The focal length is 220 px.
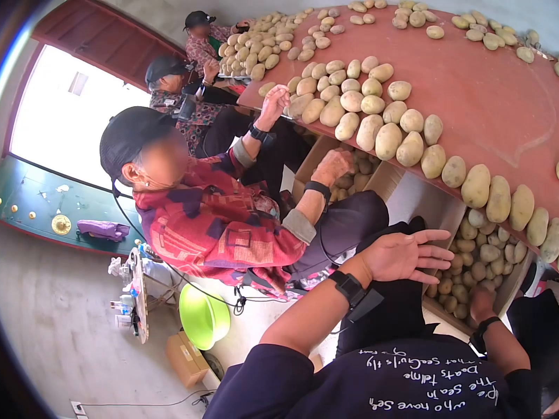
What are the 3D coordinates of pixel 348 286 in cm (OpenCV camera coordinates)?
(11.2, 13.0, 33.1)

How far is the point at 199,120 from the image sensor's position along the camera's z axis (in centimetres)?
95.7

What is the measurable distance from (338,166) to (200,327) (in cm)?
135.0

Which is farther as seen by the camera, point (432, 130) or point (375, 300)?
point (432, 130)

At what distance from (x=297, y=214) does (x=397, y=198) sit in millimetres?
538

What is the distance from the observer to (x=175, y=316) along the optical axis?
5.033 feet

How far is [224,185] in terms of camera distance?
0.62m

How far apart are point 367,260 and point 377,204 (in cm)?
19.3

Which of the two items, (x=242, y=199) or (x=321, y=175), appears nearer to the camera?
(x=321, y=175)

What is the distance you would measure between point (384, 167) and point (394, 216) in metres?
0.27

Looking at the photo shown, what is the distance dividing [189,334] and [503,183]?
1.67m

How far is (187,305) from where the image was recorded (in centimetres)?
132.1

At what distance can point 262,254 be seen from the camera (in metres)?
0.45

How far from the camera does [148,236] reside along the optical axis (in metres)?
0.45

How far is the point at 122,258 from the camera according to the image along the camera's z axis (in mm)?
1513

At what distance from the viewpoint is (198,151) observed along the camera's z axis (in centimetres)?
101.6

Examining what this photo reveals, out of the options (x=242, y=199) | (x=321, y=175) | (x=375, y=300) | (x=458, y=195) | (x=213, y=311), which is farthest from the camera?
(x=213, y=311)

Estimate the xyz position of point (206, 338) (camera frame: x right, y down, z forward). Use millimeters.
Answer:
(-515, 853, 1188)

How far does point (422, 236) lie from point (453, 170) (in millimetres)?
169

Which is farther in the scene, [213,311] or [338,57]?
[213,311]

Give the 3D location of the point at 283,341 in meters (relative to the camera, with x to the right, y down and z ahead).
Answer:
(0.000, 0.215, 0.302)

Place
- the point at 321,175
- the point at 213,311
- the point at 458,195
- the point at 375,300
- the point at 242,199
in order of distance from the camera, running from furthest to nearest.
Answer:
the point at 213,311
the point at 242,199
the point at 321,175
the point at 458,195
the point at 375,300

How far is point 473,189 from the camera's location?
291 millimetres
